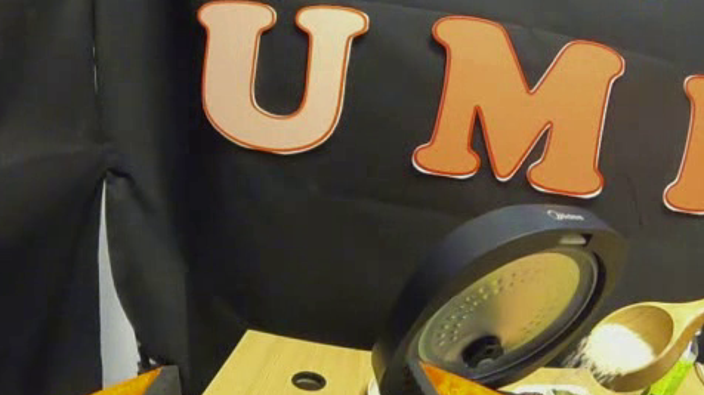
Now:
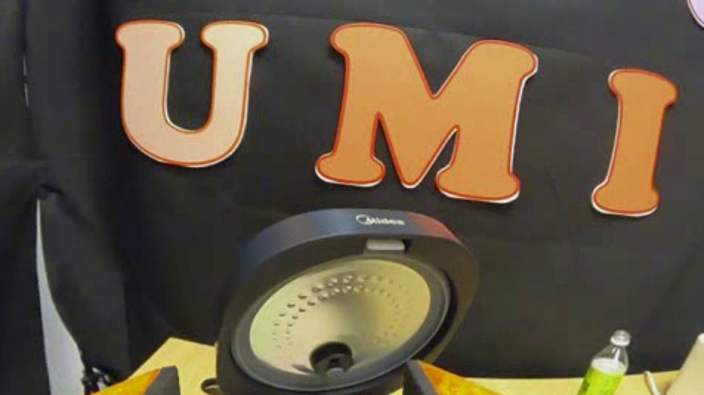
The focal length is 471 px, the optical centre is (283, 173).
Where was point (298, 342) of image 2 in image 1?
[458, 334]
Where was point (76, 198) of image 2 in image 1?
[143, 184]
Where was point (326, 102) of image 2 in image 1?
[425, 93]
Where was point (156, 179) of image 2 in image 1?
[237, 166]
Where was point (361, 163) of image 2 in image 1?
[458, 155]
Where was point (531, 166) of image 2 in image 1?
[614, 164]
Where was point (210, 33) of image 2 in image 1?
[306, 16]
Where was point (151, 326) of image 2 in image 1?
[216, 317]
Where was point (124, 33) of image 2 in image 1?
[208, 12]
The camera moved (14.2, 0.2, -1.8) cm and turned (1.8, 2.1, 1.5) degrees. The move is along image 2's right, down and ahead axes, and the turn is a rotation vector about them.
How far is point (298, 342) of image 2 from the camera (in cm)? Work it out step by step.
Same point in image 1: (458, 334)
Lens distortion: too large to triangulate
Estimated depth ≈ 41.5 cm
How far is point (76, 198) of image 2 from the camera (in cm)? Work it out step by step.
Same point in image 1: (143, 184)
Lens distortion: too large to triangulate
Estimated depth ≈ 104.4 cm
